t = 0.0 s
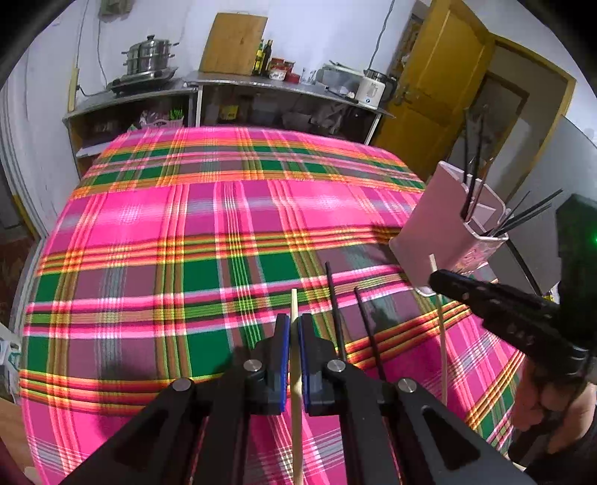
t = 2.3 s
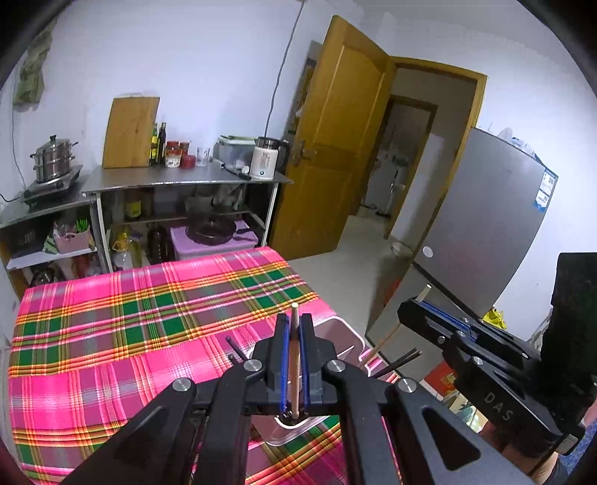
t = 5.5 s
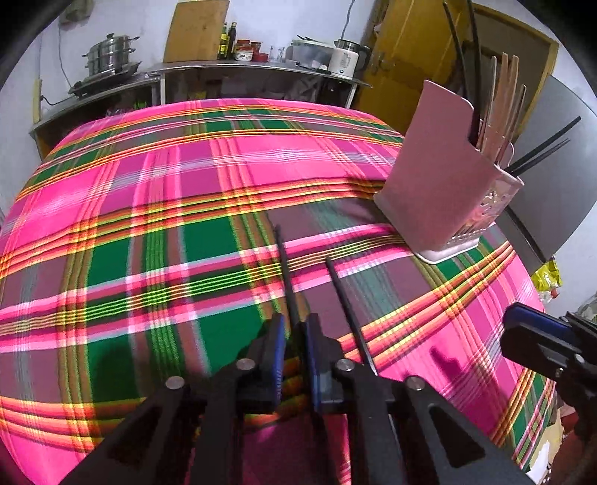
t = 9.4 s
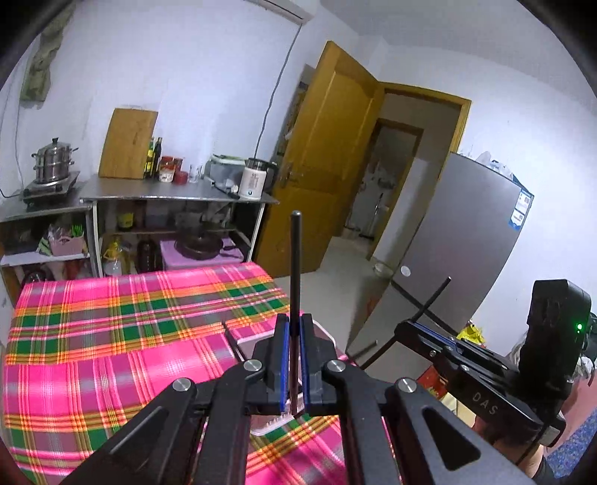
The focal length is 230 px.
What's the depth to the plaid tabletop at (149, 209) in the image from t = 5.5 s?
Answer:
15.6 cm
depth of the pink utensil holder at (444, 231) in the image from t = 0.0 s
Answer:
21.8 cm
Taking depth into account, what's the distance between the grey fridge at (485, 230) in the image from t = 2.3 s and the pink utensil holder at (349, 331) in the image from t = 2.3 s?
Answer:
90.8 cm
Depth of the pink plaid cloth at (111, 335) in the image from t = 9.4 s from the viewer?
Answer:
32.3 cm
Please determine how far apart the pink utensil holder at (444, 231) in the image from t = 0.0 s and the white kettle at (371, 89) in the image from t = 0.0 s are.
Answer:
121.1 cm
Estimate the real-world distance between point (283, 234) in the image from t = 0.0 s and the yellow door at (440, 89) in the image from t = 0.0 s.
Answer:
177.7 cm
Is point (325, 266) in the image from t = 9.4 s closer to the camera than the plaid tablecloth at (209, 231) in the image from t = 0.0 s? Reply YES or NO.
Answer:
NO
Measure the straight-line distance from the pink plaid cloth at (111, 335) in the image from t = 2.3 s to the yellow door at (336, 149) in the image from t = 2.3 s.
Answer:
168.2 cm
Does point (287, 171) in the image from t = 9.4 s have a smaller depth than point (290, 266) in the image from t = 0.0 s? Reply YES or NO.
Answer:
NO
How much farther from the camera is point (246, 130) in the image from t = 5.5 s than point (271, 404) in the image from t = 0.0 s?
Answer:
19.8 cm
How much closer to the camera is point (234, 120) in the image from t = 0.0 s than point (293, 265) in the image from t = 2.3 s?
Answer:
70.1 cm
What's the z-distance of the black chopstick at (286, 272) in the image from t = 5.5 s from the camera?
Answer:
14.9 cm
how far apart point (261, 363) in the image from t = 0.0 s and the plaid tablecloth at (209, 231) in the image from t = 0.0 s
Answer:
19.2 cm
